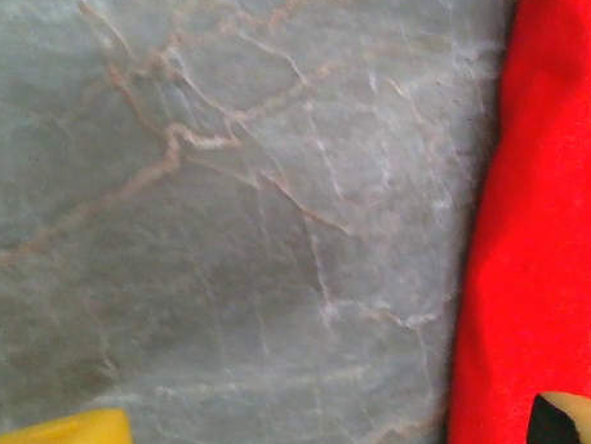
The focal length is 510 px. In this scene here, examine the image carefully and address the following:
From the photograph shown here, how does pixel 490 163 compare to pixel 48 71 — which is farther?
pixel 490 163

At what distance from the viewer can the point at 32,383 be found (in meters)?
0.104

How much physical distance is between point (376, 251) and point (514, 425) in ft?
0.225

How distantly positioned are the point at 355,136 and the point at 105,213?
57 mm

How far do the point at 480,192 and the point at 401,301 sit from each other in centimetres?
3.6

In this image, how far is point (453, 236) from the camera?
13.2 cm

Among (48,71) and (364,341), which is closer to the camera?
(48,71)

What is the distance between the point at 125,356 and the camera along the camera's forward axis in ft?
0.359

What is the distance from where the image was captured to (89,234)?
0.102 m

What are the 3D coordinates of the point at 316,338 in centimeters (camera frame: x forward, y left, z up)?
(12.4, -0.5, -2.9)

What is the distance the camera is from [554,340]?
140 mm

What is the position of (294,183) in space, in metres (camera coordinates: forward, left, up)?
(0.115, 0.000, 0.008)

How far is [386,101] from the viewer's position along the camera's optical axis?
0.387 feet

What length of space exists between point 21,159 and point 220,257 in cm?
4.2

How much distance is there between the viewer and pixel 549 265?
133mm

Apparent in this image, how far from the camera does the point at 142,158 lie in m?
0.103

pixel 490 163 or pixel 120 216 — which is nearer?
pixel 120 216

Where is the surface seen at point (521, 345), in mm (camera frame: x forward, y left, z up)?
(137, -63, -34)

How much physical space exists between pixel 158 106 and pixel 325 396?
0.080m

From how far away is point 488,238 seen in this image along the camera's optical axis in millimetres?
128
